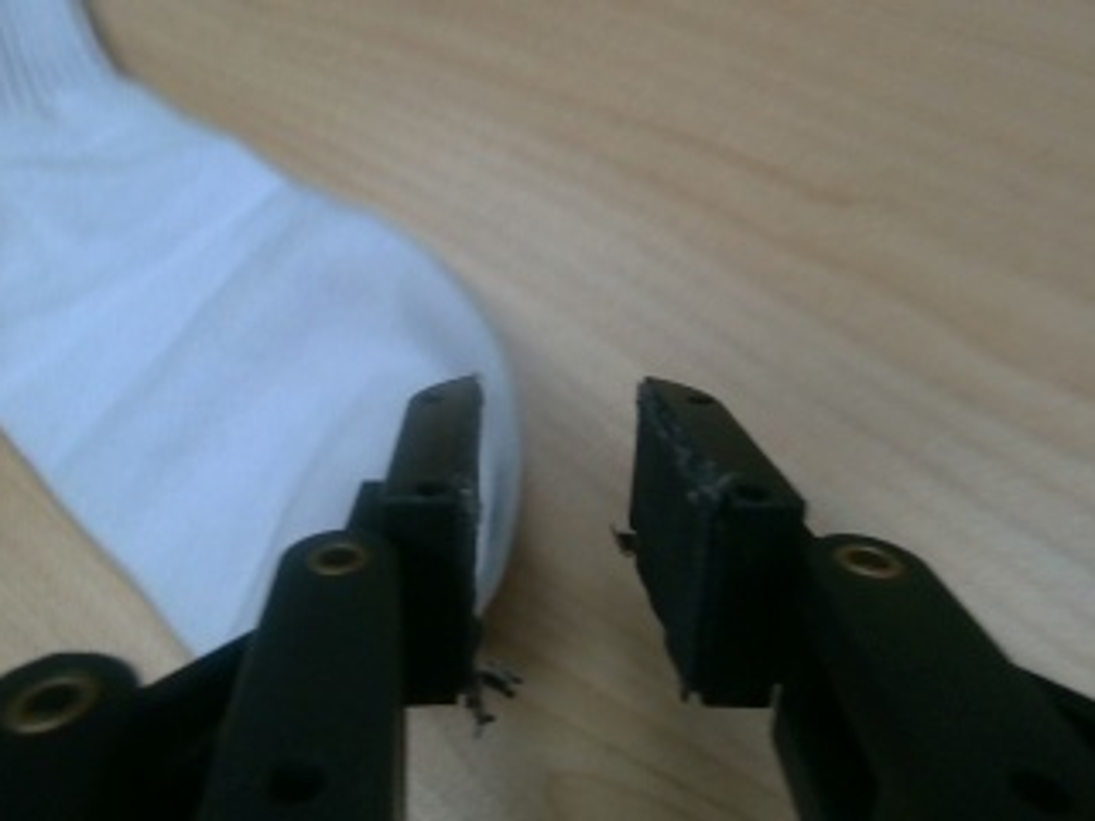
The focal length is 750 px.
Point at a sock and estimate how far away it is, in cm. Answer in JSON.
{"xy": [186, 319], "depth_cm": 16.7}
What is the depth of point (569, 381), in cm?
15.6
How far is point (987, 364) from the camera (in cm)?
15.0
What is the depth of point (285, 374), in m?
0.16
